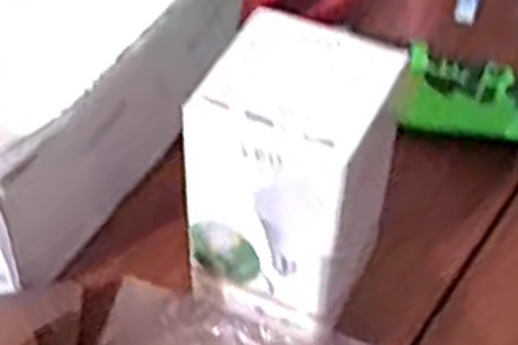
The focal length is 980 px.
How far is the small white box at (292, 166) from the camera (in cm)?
41.1
